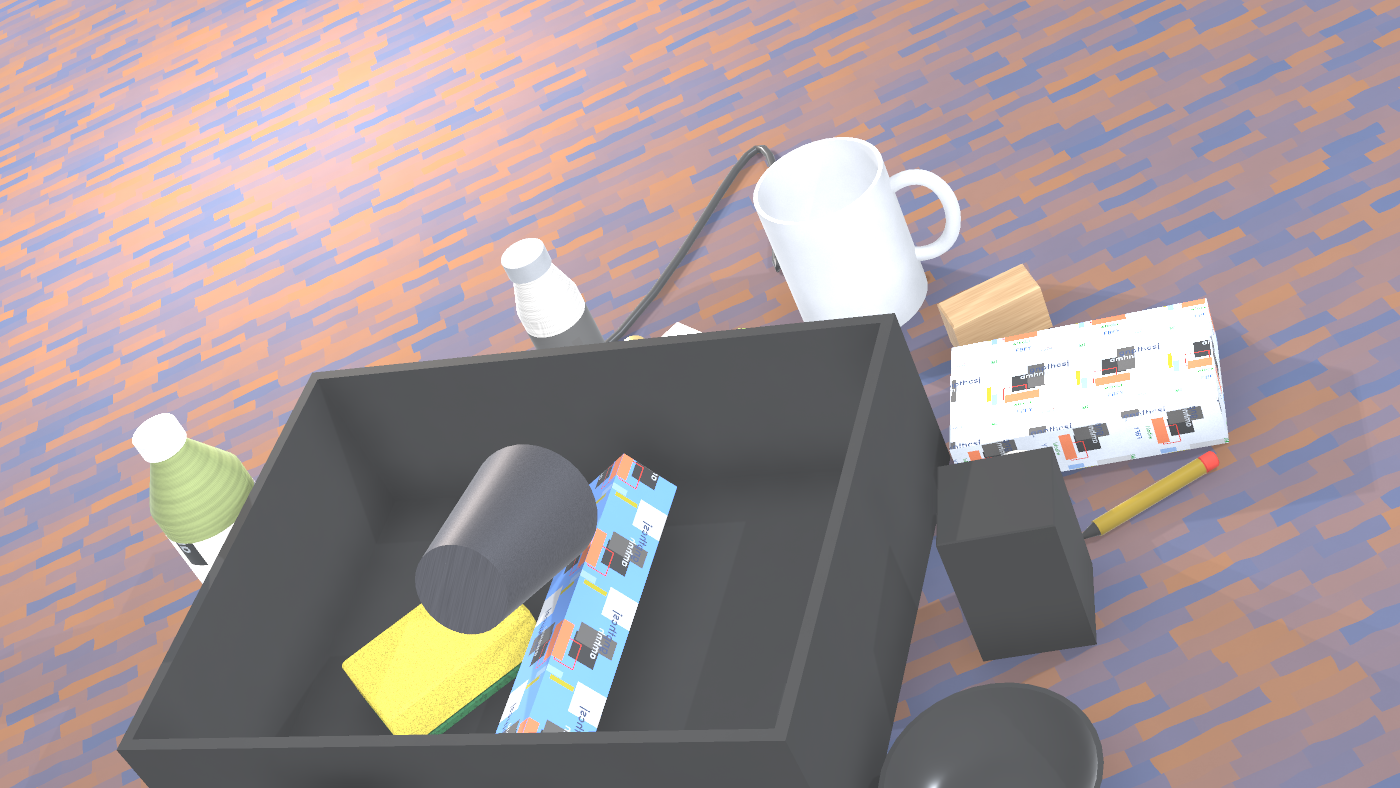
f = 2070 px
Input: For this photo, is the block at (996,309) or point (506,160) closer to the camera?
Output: The block at (996,309).
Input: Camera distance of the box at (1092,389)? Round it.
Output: 1.2 metres.
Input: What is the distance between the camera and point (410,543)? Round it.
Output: 1.4 metres.
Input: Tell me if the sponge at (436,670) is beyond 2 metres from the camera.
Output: No.
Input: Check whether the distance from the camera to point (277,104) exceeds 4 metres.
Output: No.
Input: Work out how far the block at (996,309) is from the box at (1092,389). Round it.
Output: 0.1 metres.
